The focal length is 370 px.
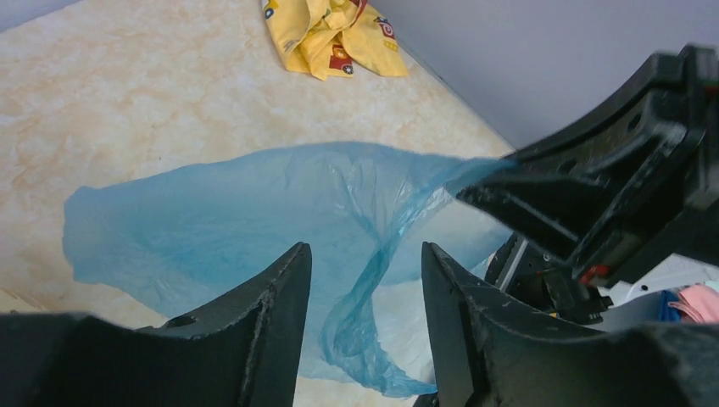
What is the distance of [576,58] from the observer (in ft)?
2.013

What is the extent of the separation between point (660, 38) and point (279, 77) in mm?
574

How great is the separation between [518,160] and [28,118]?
1.770ft

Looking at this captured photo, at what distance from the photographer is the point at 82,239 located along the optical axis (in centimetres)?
40.1

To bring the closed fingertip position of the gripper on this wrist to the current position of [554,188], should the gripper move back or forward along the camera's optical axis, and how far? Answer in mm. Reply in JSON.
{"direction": "forward", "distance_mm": 30}

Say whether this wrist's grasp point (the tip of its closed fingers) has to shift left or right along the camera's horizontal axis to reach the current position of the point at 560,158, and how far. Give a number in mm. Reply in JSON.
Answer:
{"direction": "right", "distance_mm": 95}

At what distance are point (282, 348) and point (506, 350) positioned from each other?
2.35 inches

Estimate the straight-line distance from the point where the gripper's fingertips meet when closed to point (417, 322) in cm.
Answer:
40.5

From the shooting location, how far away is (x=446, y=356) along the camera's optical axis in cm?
9.8

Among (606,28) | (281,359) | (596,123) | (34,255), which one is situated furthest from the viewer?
(606,28)

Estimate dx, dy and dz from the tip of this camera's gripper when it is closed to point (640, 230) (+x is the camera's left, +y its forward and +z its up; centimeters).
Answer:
(-11.8, 0.6, 0.8)

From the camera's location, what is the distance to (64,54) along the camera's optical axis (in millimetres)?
469

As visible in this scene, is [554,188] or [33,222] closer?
[554,188]

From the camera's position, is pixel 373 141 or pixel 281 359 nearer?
pixel 281 359

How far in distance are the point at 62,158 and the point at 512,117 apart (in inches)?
29.47

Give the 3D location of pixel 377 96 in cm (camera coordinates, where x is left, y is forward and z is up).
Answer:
(-2.1, 64.2, 18.8)

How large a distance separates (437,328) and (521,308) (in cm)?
3.3

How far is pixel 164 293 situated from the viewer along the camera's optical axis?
416 mm

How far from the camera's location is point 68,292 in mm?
384

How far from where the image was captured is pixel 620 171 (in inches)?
5.91

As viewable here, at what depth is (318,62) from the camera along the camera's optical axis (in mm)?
606

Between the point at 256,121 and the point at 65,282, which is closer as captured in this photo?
the point at 65,282

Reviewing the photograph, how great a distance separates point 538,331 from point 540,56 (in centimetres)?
70.3

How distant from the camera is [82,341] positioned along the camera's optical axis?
0.034 meters

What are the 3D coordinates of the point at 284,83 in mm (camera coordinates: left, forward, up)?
(129, 580, 190)

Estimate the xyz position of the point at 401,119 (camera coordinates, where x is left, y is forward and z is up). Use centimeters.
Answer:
(-6.3, 64.3, 14.7)

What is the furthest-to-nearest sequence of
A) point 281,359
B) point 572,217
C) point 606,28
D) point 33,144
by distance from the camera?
point 606,28 → point 33,144 → point 572,217 → point 281,359
